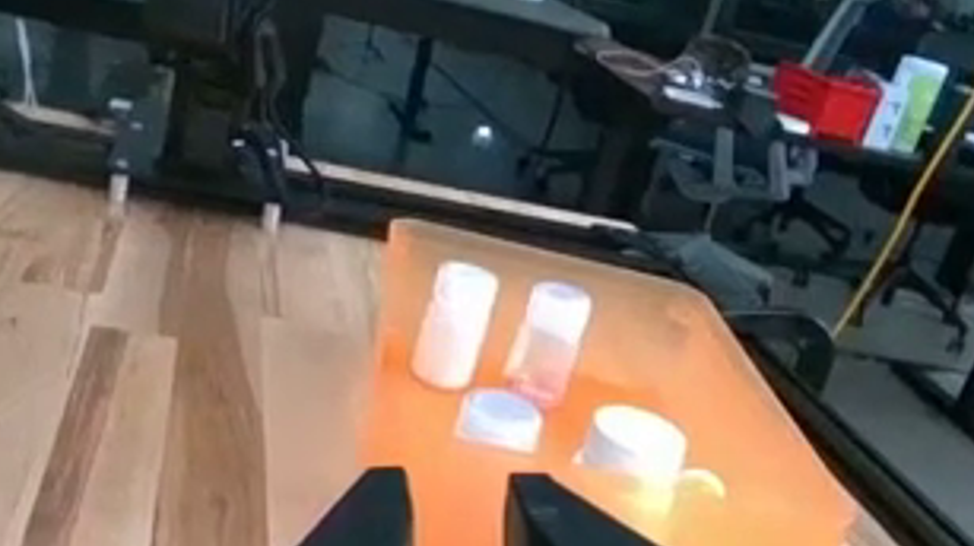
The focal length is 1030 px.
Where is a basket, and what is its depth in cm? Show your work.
Pixel: (832, 103)
Endpoints: (774, 93), (870, 114)
Span in pixels = sqrt((870 - 774)^2 + (114 - 93)^2) = 98 px
Real span: about 24.7 cm
Depth = focal length * real span / span in pixels = 1030 * 24.7 / 98 = 259.6 cm
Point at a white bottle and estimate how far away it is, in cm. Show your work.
Pixel: (464, 284)
Endpoints: (437, 387), (472, 265)
Span in pixels = sqrt((472 - 437)^2 + (387 - 265)^2) = 127 px
Real span: about 6.9 cm
Depth = focal length * real span / span in pixels = 1030 * 6.9 / 127 = 56.0 cm
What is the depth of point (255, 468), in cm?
44.3
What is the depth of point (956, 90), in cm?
266.7
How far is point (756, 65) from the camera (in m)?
2.889
